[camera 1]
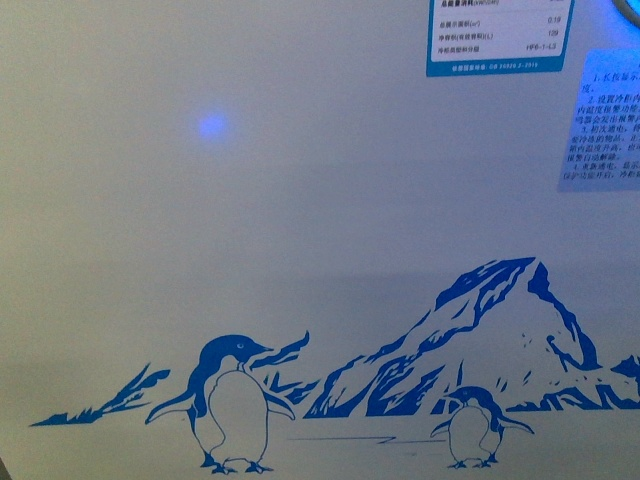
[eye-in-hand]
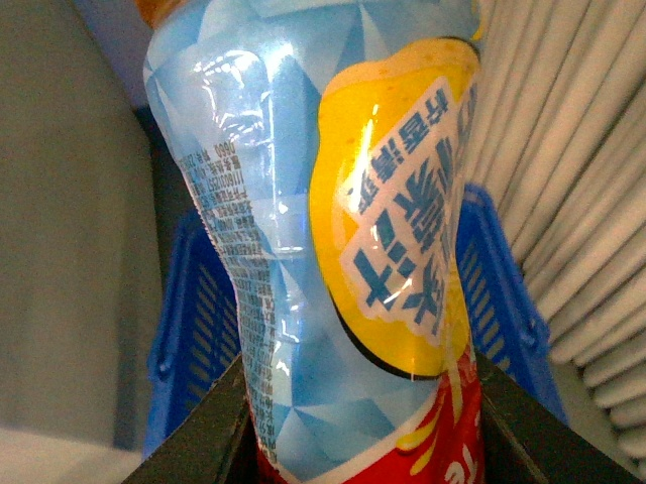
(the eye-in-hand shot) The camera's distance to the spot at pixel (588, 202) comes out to 40.5cm.
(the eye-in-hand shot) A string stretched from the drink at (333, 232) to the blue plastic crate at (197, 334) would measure 40.5cm.
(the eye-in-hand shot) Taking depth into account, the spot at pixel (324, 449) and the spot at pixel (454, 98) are 5.8cm apart.
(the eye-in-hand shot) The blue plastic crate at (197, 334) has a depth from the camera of 42.9cm.
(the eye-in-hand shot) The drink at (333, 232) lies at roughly 6.0cm from the camera.
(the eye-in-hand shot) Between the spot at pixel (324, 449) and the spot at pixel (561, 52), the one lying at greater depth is the spot at pixel (561, 52).
